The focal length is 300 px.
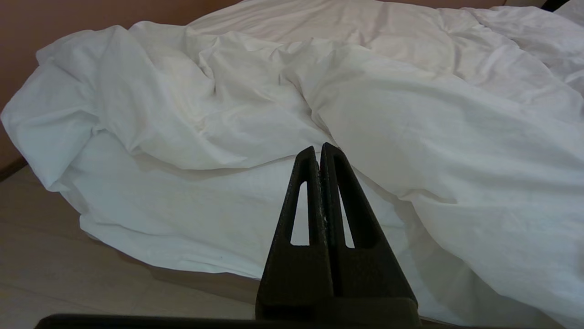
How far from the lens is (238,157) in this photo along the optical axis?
20.15 inches

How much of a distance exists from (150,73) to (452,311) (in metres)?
0.681

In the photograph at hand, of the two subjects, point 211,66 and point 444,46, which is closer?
point 211,66

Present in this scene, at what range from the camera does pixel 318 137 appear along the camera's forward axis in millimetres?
529

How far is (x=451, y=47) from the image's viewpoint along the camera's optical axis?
42.29 inches

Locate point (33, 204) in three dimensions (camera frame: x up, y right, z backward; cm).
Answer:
(-14.3, -102.6, -116.6)

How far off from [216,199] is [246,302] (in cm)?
49.7

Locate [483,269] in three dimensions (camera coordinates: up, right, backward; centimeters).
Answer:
(-14.3, 26.8, -41.5)

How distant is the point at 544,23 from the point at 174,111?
1.578 meters

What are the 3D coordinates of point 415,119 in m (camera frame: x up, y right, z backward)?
(0.071, 0.180, -0.436)

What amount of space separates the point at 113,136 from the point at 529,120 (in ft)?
2.301

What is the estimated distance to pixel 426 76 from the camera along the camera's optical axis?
1.525 feet

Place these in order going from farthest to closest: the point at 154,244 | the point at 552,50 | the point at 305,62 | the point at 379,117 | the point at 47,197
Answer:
the point at 47,197, the point at 552,50, the point at 154,244, the point at 305,62, the point at 379,117

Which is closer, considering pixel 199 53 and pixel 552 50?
pixel 199 53

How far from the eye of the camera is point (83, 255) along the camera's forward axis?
1017 millimetres

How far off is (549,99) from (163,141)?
2.903 ft

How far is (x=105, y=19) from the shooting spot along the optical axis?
1556 millimetres

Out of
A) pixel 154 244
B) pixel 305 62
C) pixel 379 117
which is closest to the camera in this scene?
pixel 379 117

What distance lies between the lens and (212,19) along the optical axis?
106.8 centimetres

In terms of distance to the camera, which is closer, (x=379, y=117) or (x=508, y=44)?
(x=379, y=117)

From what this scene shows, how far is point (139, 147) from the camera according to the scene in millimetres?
488

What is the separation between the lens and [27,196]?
1.194 m

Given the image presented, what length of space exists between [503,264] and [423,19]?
4.336 ft
